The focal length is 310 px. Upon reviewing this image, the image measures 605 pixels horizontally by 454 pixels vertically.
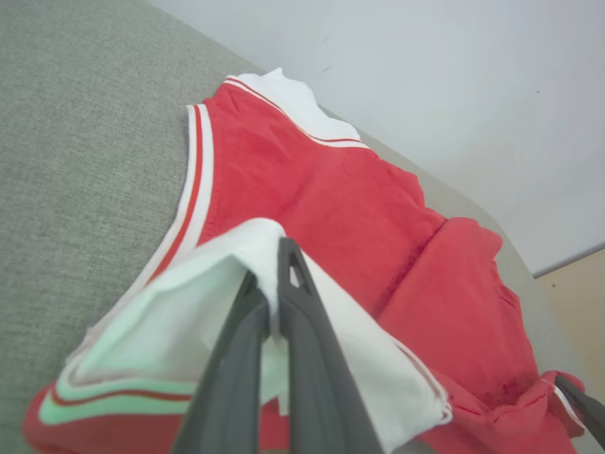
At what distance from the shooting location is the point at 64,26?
181 mm

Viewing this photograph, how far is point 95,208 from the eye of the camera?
13.0 cm

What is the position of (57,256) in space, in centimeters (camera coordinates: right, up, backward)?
(-9.6, -1.1, -11.1)

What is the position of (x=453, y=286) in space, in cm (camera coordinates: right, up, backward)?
(13.5, -5.4, -28.3)

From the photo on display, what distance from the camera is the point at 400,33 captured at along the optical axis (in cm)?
51.3

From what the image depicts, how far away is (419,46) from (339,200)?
43.0cm

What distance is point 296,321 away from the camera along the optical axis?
0.07m

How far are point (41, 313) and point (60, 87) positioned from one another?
0.12m

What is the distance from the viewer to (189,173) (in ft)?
0.56

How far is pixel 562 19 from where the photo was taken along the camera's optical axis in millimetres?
538

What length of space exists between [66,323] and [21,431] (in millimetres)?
35

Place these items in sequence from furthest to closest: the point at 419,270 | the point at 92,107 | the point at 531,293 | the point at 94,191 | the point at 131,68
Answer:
1. the point at 531,293
2. the point at 419,270
3. the point at 131,68
4. the point at 92,107
5. the point at 94,191

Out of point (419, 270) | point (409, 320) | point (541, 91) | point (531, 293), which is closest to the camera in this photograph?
point (409, 320)

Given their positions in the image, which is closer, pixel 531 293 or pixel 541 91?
pixel 531 293

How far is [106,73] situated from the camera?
180mm

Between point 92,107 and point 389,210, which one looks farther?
point 389,210

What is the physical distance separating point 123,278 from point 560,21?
0.75m

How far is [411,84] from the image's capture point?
0.58m

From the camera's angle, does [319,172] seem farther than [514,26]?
No

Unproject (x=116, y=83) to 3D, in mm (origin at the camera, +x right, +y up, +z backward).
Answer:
(-113, 88, -179)

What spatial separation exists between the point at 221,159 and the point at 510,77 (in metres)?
0.65

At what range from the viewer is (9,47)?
14.5 cm

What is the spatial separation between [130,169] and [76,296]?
0.07 m
